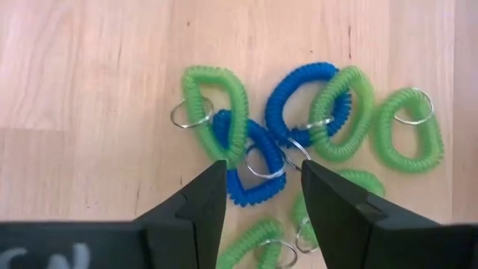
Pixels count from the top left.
**Question:** Is the blue coiled keychain seen at 251,196 less than 20mm from where the fingers end?
**Answer:** No.

